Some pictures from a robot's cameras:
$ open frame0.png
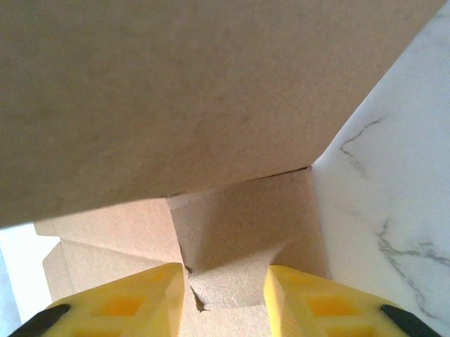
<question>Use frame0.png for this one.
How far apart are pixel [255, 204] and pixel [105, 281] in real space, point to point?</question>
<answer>Roughly 19.3 centimetres.</answer>
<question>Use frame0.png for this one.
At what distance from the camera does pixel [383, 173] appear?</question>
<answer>Its depth is about 7.5 centimetres.</answer>
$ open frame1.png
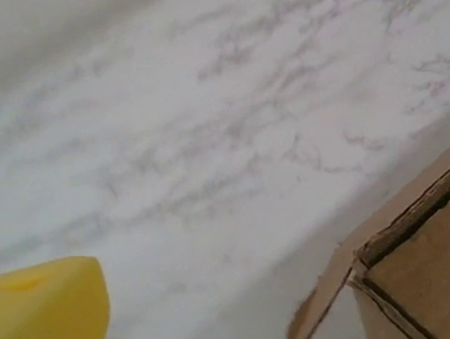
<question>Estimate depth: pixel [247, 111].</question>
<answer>It's 50.6 centimetres away.</answer>
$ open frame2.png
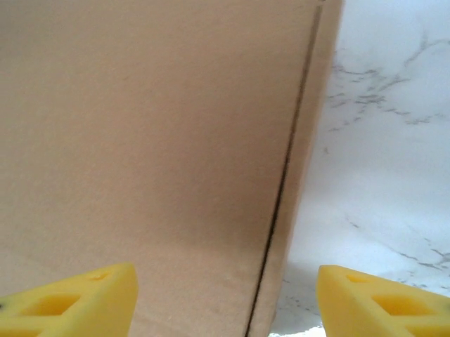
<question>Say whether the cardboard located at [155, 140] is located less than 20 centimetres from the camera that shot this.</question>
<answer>yes</answer>
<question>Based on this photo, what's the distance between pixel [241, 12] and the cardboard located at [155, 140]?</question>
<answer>Somewhere around 7.6 centimetres.</answer>
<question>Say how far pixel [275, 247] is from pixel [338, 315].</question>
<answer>Around 4.7 centimetres.</answer>
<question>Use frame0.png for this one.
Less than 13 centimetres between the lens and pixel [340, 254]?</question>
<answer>yes</answer>
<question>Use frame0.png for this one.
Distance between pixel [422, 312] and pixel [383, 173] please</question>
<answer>They're about 4.0 centimetres apart.</answer>
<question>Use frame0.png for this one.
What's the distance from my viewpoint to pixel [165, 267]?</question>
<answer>8.5 centimetres, roughly.</answer>
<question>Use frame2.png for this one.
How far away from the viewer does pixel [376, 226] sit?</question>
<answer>Close to 15.4 centimetres.</answer>
